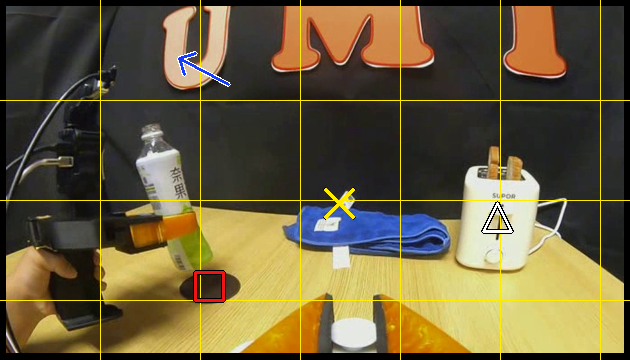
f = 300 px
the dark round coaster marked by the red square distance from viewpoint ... 407 mm
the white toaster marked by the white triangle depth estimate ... 364 mm
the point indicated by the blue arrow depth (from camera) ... 726 mm
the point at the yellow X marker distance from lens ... 707 mm
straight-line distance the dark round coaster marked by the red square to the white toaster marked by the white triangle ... 458 mm
